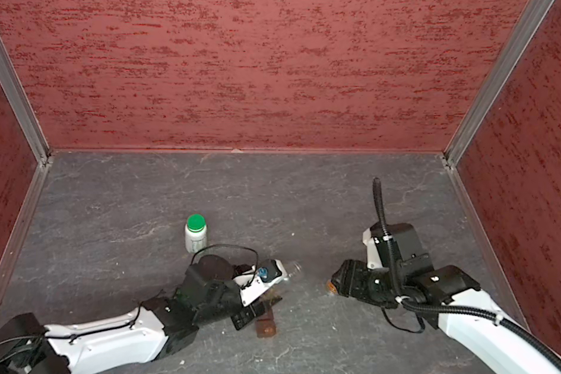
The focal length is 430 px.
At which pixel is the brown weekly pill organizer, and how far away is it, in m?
(265, 325), 0.901 m
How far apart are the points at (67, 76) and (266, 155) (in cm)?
56.8
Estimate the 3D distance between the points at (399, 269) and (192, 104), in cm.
70.0
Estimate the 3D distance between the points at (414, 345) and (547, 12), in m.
0.756
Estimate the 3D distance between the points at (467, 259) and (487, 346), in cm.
56.5
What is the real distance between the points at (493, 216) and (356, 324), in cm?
49.3
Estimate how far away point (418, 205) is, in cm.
112.9
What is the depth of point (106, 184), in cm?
117.1
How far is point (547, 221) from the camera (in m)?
0.912
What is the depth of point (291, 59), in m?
1.022
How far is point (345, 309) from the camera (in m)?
0.942
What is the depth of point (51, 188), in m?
1.170
